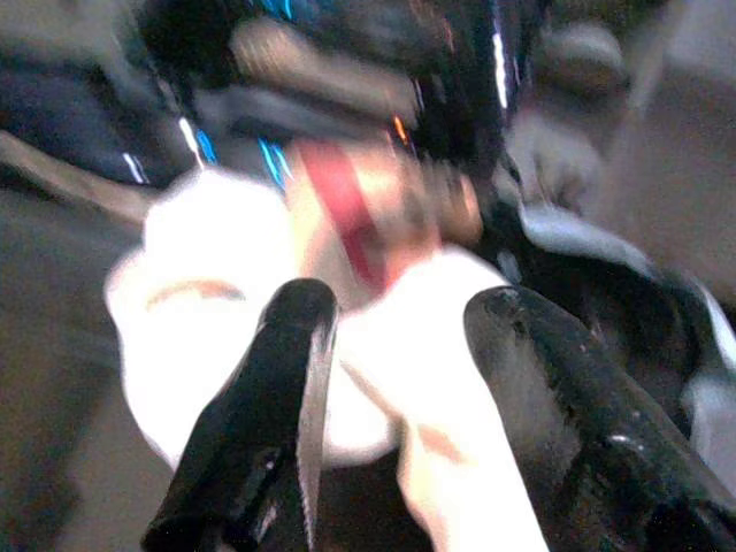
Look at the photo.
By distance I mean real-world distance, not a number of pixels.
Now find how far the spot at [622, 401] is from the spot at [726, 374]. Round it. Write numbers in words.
Eleven inches
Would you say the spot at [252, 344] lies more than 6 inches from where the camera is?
No
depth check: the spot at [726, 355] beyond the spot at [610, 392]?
Yes
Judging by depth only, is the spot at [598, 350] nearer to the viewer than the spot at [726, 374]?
Yes
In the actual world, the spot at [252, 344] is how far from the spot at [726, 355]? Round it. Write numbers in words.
Twelve inches
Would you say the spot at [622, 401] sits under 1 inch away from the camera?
No
